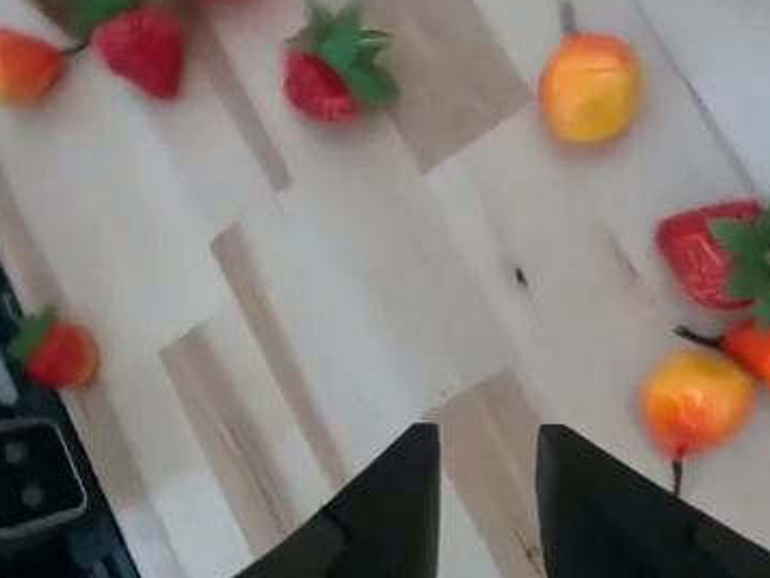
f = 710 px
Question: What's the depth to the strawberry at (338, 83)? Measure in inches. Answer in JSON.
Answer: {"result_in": 9.2}

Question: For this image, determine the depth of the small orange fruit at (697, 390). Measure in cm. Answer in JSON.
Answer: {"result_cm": 19.8}

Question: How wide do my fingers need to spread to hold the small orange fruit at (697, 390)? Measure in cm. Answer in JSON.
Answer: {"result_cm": 3.1}

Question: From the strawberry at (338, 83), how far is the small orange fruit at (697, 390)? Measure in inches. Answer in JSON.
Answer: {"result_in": 5.9}

